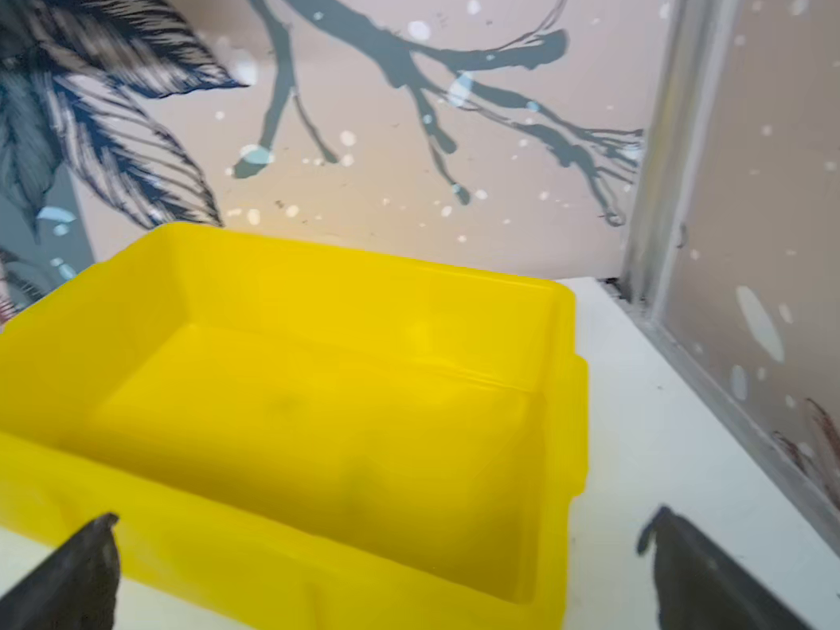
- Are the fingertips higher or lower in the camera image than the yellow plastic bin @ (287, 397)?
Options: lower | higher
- lower
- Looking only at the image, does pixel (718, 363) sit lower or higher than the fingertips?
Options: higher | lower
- higher
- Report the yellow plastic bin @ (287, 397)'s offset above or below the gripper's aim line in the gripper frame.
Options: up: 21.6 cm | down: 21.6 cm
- down: 21.6 cm
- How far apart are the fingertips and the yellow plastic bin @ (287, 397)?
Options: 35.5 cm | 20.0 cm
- 35.5 cm
